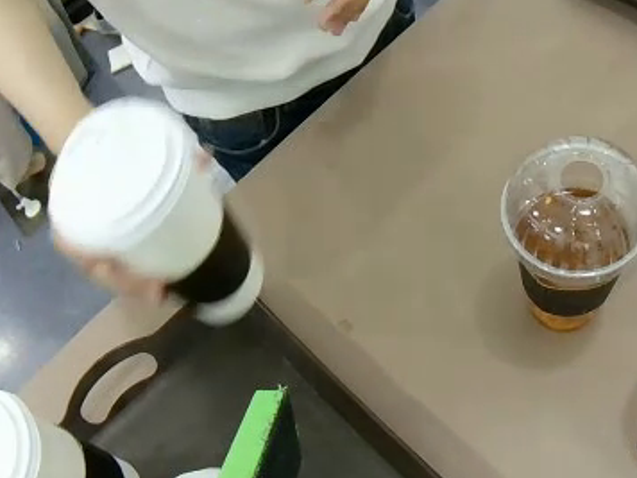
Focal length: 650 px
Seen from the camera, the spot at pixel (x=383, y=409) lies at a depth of 49 centimetres.
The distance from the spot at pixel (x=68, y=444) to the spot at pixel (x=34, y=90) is 28 centimetres.
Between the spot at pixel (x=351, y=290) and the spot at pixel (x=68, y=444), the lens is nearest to the spot at pixel (x=68, y=444).
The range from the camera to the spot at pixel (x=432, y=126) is 59 centimetres.
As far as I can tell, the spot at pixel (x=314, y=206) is 59 centimetres from the camera.
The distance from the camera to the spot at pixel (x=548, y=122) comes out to 56 centimetres.
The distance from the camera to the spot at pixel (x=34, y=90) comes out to 48 centimetres.
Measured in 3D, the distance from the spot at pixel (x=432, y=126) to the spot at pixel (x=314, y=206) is 13 centimetres.
